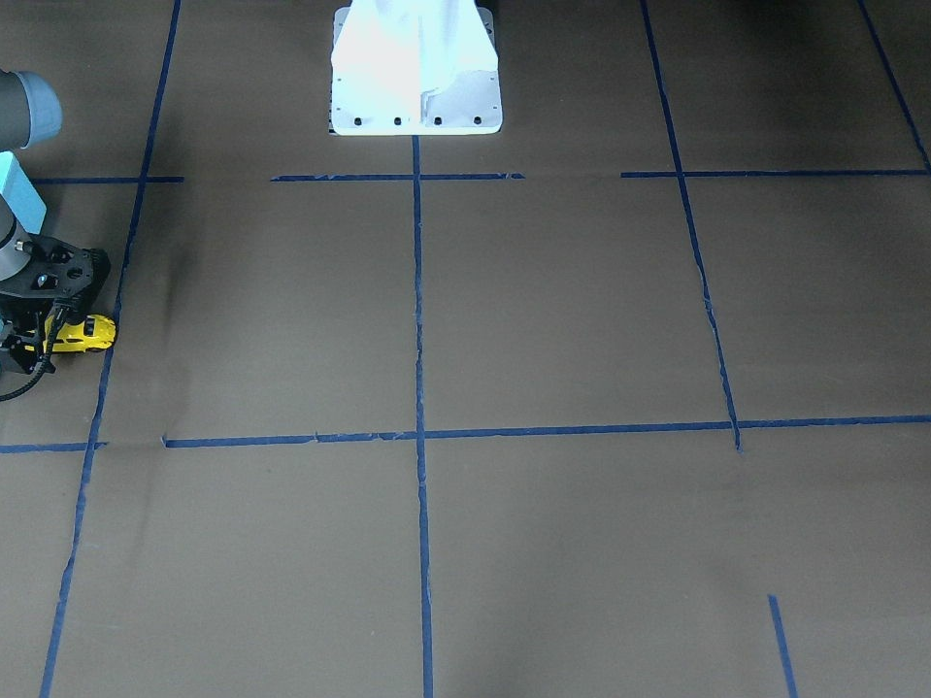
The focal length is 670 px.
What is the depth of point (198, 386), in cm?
84.8
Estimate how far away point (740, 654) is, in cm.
74.4
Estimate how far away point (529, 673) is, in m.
0.727
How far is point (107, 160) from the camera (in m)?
0.979
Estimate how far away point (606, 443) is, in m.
0.841
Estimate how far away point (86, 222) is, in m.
0.938
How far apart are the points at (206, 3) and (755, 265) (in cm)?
98.3
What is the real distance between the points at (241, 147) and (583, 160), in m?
0.518
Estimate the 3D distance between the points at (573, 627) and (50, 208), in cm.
89.2
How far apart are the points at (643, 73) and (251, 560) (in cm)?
94.7
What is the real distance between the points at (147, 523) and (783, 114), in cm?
109.9
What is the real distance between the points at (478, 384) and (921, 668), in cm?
59.5
